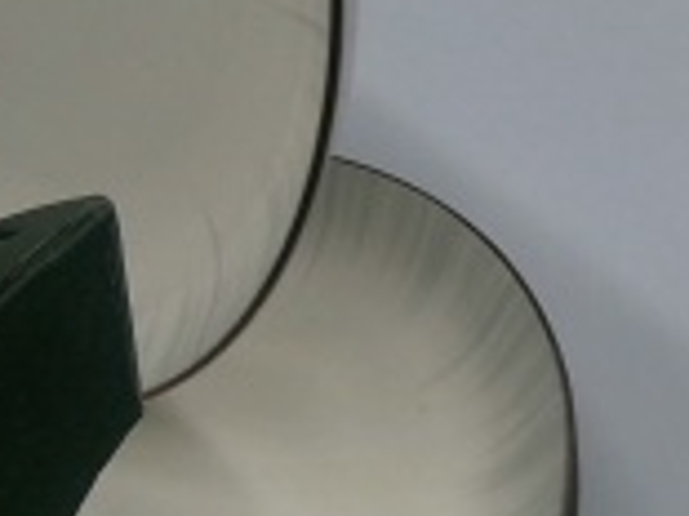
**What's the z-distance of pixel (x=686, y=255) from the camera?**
254 mm

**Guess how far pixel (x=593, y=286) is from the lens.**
250 mm

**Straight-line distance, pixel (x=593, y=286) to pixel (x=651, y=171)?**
51 mm

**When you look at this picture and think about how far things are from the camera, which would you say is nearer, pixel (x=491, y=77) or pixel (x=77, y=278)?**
pixel (x=77, y=278)

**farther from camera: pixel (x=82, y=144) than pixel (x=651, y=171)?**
no

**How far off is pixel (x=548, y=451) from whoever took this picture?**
181 mm

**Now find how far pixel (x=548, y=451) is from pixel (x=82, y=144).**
117 mm

